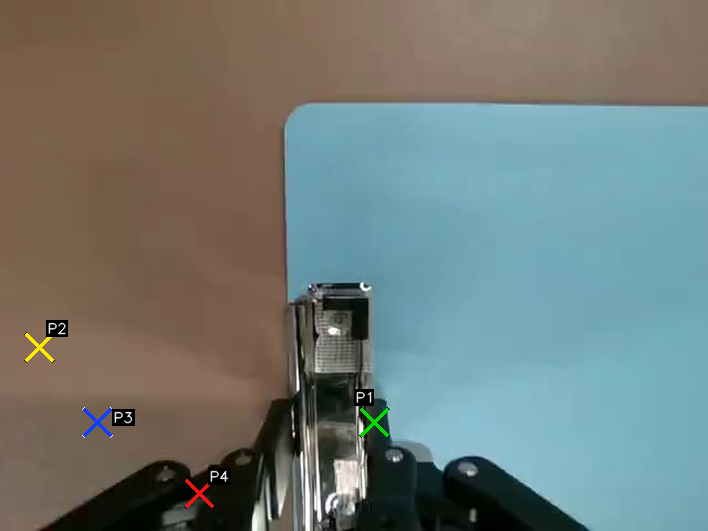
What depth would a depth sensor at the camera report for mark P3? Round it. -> 15 centimetres.
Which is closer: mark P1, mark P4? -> Mark P4.
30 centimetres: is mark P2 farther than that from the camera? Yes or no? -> No.
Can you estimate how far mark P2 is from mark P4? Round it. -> 9 centimetres.
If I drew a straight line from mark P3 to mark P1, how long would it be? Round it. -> 10 centimetres.
